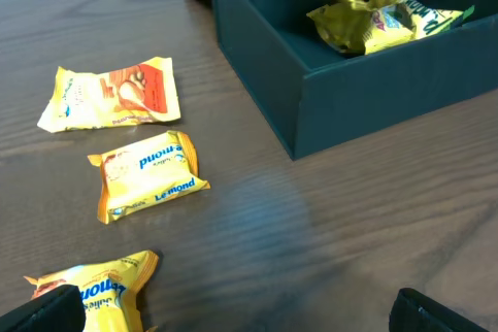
In the gripper's own frame, the box located at x=329, y=97's up/down displacement from the approach line is 3 cm up.
The forward offset of the box located at x=329, y=97 from the gripper's fingertips along the tool axis is 15 cm.
Straight-line range from the fingertips to the yellow packet located at x=147, y=169: 16 cm.
The TCP must translate sideways to align with the box located at x=329, y=97, by 6 cm to the right.
